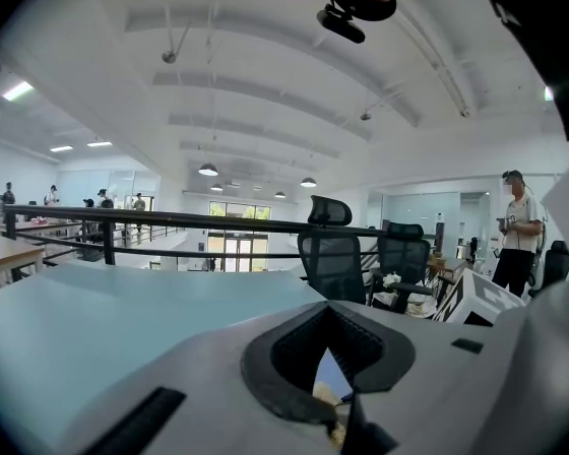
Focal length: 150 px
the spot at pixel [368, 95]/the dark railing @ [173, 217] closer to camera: The dark railing @ [173, 217]
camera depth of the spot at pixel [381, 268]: 121 centimetres
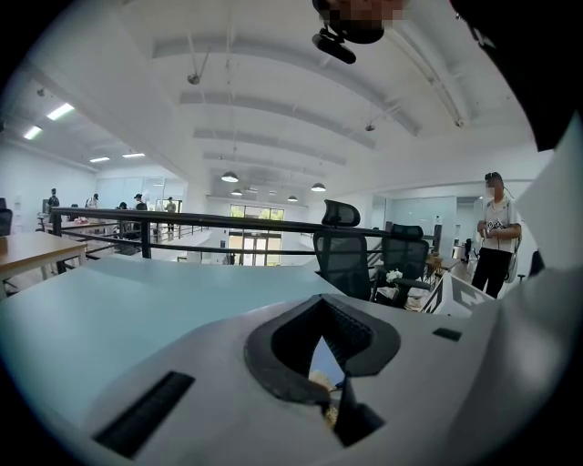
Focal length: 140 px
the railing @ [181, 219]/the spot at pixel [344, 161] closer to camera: The railing @ [181, 219]
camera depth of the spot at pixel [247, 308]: 37 centimetres
